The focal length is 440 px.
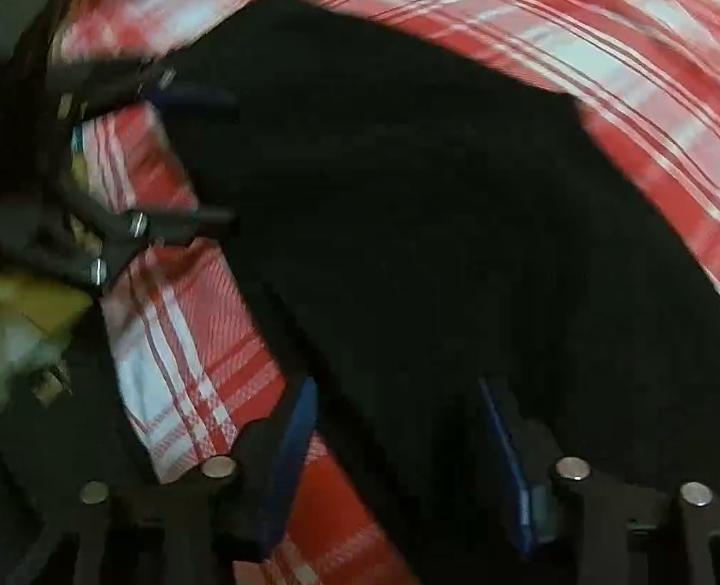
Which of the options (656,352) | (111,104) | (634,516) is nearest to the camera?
(634,516)

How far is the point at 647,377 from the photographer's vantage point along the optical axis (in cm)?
12.3

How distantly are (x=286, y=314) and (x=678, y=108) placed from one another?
25.3cm

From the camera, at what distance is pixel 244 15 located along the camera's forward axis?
0.912 feet

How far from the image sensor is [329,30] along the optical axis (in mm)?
238

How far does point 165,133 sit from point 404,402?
23.9 cm

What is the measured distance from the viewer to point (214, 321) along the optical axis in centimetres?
19.0

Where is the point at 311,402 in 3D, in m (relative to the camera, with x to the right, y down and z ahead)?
(-0.013, 0.029, 0.113)

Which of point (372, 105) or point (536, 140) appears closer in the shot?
point (536, 140)

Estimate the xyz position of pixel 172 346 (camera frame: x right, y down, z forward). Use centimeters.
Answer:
(-9.1, 2.7, 19.5)

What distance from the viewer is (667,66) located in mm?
213

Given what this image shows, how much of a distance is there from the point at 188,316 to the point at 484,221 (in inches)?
5.56

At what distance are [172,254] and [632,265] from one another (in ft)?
0.706

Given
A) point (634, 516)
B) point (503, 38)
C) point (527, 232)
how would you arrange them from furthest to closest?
point (503, 38)
point (527, 232)
point (634, 516)

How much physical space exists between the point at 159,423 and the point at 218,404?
0.040 metres

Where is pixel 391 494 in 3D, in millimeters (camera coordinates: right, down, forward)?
(10, 67, 133)

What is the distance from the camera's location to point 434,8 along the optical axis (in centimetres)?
27.4

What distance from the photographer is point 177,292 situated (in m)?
0.204

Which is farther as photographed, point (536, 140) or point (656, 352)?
point (536, 140)

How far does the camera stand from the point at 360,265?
0.169 m

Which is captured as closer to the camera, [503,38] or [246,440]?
[246,440]

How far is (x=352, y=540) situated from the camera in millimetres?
135

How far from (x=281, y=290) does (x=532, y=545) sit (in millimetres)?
137
